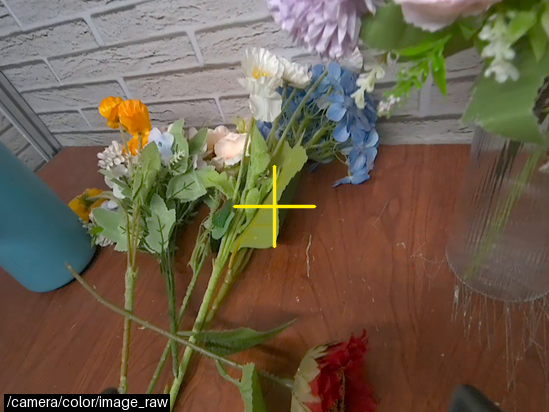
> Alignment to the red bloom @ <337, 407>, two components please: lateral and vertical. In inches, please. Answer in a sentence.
The horizontal and vertical correction to target the red bloom @ <337, 407> is 1.2 inches to the right and 4.4 inches down.
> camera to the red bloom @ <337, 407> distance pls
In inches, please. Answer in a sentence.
The picture puts the red bloom @ <337, 407> at a depth of 8.5 inches.
